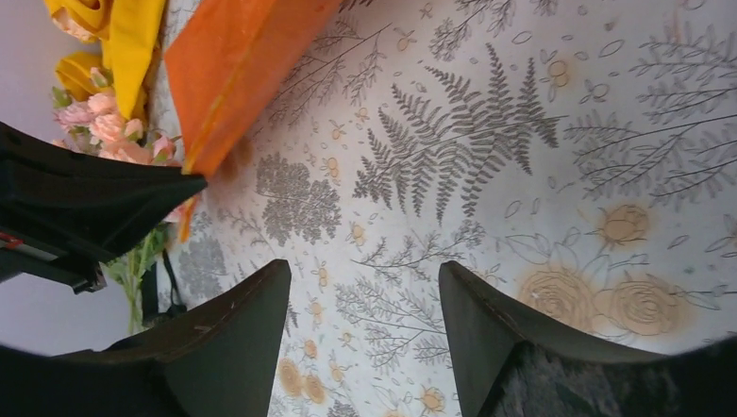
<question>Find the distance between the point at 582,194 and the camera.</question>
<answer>20.4 cm</answer>
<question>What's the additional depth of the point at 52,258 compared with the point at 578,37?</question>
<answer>3.2 cm</answer>
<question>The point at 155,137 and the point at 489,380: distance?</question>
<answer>62.7 cm</answer>
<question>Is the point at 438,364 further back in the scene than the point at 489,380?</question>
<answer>yes</answer>
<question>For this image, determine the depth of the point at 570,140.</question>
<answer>20.6 cm</answer>
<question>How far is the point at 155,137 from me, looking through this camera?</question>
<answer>59.7 cm</answer>
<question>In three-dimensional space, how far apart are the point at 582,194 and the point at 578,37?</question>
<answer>7.7 cm</answer>
